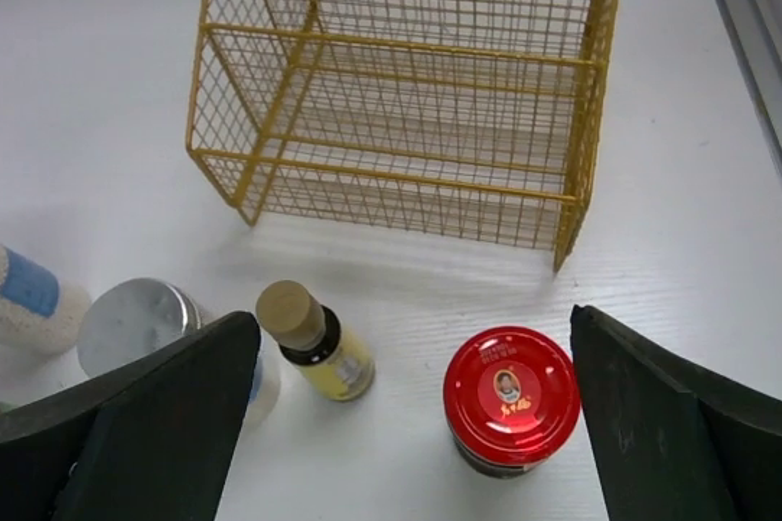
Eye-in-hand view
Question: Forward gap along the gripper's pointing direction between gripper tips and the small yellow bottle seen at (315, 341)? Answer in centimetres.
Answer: 7.2 cm.

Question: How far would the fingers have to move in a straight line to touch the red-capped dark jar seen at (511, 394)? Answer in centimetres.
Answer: Distance is 14.0 cm.

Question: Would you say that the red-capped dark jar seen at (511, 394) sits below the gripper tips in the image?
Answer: Yes.

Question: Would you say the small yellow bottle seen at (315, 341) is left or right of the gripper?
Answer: Left, that's it.

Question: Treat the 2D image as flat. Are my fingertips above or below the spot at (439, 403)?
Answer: The fingertips appear above the spot at (439, 403) in the 2D image.

